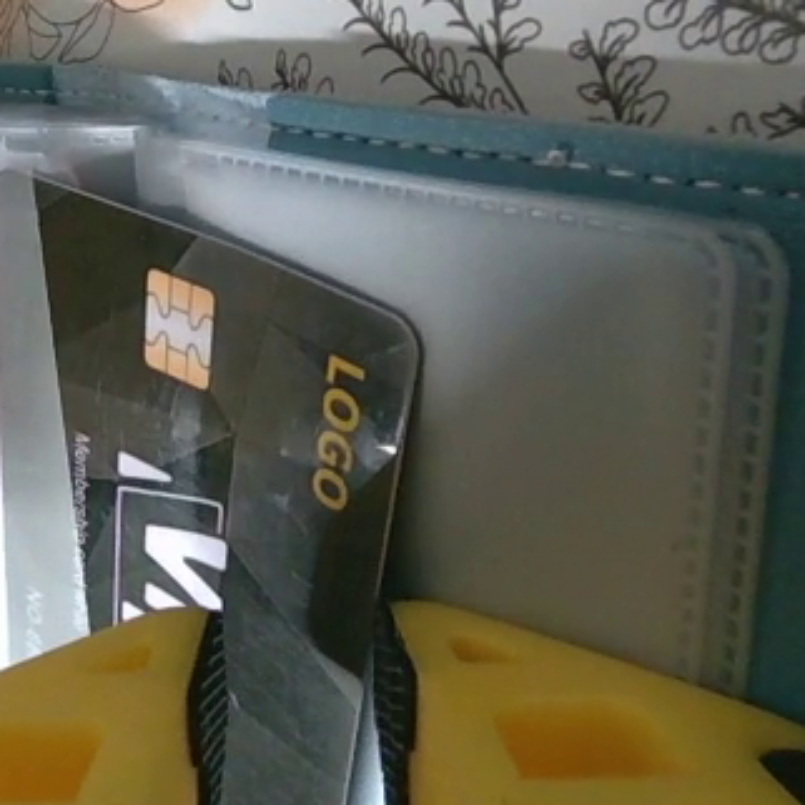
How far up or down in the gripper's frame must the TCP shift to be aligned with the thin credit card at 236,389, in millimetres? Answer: up 21 millimetres
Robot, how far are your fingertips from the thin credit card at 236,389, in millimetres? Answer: roughly 25 millimetres
